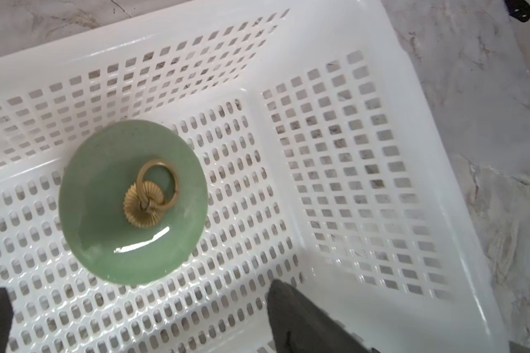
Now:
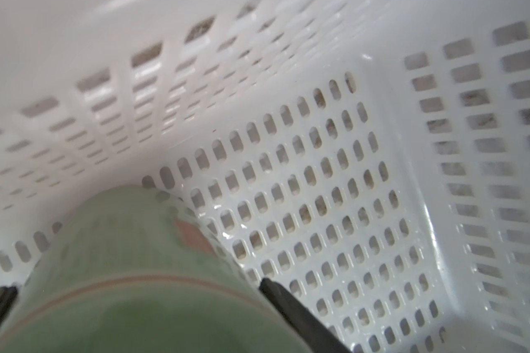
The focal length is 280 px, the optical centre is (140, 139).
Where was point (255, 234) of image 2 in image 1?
hidden
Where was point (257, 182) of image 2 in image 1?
hidden
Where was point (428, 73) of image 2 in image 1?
[272, 101]
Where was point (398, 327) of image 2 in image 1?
[268, 252]
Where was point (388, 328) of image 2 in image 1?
[262, 252]
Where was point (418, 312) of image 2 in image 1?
[280, 243]
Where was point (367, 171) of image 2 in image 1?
[248, 155]
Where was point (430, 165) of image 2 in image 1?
[277, 149]
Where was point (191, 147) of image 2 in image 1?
hidden
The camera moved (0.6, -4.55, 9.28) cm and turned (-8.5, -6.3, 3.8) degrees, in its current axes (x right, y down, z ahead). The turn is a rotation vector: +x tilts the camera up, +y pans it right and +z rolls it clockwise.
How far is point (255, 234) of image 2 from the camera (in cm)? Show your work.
Match in image 1: hidden, so can't triangulate
Depth by eye ~ 14.0 cm
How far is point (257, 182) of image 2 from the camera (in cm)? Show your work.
Match in image 1: hidden, so can't triangulate
Depth by eye ~ 13.8 cm
